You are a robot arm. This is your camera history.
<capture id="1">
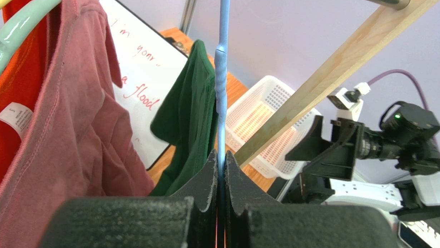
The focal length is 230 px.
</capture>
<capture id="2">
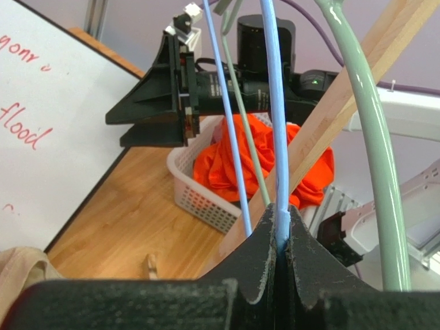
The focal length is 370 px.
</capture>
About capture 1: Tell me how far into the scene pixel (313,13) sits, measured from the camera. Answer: 27.6 inches
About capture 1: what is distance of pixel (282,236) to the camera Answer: 1.2 inches
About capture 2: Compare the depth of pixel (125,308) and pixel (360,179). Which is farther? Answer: pixel (360,179)
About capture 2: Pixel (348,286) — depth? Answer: 2.9 inches
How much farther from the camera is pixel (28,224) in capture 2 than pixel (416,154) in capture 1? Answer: 4.0 inches
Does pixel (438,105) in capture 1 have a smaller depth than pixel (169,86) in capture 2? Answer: no
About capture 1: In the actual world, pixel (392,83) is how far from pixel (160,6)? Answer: 31.7 inches
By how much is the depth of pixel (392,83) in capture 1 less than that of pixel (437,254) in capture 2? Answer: 8.3 inches
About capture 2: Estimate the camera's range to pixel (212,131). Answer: 29.1 inches
